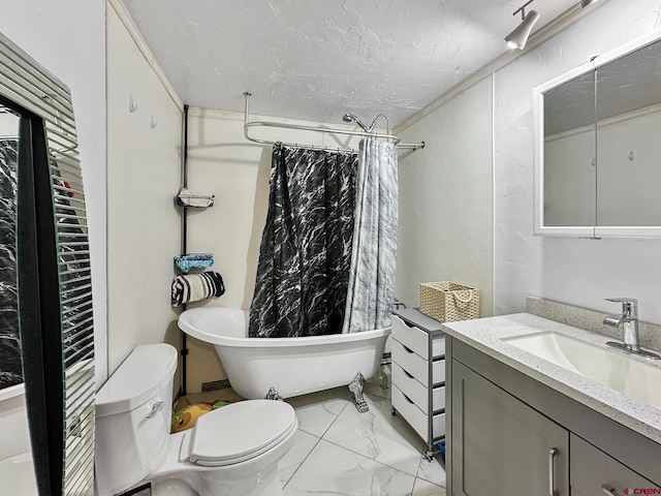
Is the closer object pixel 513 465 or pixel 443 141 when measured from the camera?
pixel 513 465

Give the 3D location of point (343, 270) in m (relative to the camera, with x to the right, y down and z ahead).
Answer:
(0.11, 0.19, 2.51)

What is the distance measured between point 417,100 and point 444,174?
59cm

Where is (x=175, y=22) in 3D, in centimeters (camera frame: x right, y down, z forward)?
(-73, -106, 136)

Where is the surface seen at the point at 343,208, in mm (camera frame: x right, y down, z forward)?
(111, -343, 2494)

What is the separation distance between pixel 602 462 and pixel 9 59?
5.50 ft

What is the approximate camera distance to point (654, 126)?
3.37 ft

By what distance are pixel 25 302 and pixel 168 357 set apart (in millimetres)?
730

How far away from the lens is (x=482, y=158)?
1816 mm

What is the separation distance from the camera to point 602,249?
1224mm

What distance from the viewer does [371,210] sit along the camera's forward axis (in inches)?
86.4

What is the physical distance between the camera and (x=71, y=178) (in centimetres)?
85

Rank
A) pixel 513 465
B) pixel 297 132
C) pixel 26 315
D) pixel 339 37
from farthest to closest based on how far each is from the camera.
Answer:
pixel 297 132
pixel 339 37
pixel 513 465
pixel 26 315

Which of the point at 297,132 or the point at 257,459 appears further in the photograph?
the point at 297,132

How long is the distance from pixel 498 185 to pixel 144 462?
7.00 ft

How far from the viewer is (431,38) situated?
1470mm

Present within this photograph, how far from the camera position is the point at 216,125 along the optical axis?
7.86ft

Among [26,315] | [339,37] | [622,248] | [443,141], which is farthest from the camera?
[443,141]

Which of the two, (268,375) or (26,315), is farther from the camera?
(268,375)

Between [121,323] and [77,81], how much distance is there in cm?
95

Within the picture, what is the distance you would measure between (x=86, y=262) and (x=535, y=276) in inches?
76.2

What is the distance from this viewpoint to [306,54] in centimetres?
161

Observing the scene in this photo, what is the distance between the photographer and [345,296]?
2510 mm
